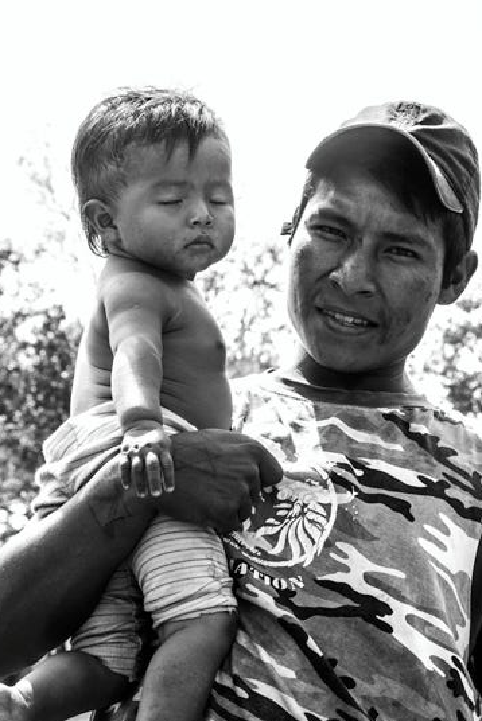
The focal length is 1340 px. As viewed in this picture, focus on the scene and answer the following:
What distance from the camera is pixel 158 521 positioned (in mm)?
2203

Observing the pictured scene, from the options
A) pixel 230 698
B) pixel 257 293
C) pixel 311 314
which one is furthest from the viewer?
pixel 257 293

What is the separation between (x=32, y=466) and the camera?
2626cm

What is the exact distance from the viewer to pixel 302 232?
2.41 metres

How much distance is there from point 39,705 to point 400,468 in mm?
688

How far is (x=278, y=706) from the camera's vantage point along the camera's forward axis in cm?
195

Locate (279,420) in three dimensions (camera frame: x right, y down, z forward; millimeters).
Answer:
(67, 105, 2336)

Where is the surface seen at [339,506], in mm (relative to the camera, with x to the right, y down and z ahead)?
(160, 236, 2158)

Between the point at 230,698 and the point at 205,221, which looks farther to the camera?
the point at 205,221

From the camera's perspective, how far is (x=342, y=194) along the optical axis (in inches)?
93.5

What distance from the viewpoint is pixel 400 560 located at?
2.10 m

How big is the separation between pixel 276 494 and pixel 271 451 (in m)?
0.10

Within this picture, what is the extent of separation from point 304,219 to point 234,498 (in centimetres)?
57

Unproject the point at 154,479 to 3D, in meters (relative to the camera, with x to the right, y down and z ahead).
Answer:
(-0.13, 0.18, 2.07)

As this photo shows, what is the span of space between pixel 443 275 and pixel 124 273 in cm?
60

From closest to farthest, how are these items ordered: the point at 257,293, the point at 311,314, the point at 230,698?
the point at 230,698 → the point at 311,314 → the point at 257,293

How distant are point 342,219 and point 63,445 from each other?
0.64m

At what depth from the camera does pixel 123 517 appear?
2.14 meters

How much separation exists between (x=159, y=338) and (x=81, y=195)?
0.36 meters

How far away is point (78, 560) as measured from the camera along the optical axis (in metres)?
2.14

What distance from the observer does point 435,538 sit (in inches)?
84.4

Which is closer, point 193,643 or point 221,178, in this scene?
point 193,643

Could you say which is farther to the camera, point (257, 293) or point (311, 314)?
point (257, 293)
